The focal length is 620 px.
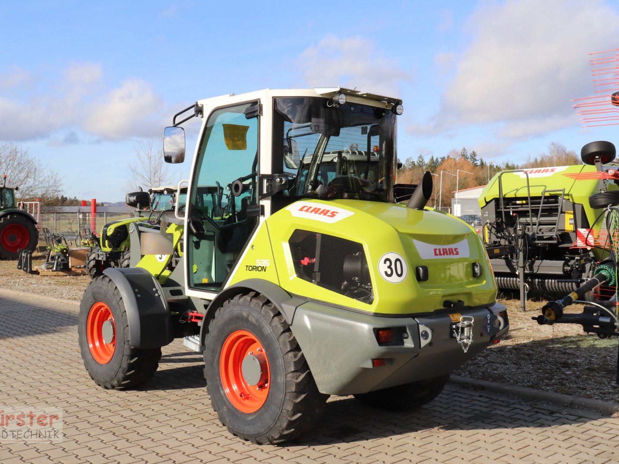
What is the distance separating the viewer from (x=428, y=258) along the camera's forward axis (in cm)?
425

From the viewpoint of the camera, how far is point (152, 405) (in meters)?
5.37

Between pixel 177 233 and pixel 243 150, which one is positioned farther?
pixel 177 233

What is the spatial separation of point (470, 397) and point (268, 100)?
3267 millimetres

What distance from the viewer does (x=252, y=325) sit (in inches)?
170

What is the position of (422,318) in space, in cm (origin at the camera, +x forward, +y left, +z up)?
(413, -75, -57)

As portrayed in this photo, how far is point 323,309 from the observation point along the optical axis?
4095 millimetres

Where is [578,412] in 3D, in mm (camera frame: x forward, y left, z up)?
(5283, -2264, -1524)

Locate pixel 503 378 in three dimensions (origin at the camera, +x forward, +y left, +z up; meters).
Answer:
(6.23, -1.93, -1.46)

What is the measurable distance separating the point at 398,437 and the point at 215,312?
5.41ft

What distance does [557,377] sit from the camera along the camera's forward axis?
20.5ft

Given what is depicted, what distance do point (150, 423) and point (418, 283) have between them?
2.40 meters

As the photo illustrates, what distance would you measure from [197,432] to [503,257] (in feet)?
26.0

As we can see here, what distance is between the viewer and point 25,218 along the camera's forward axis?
21146 millimetres

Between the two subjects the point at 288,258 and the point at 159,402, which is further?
the point at 159,402

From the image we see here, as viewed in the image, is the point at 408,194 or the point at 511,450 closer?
the point at 511,450

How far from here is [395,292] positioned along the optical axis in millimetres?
3979

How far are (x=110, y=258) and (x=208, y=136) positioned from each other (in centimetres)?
1062

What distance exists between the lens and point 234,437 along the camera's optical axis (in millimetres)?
4549

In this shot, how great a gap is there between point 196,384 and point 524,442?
3.07 metres

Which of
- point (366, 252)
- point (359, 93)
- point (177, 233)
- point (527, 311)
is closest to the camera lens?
point (366, 252)

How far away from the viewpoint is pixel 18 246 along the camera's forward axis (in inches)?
839

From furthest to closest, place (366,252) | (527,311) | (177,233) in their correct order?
(527,311), (177,233), (366,252)
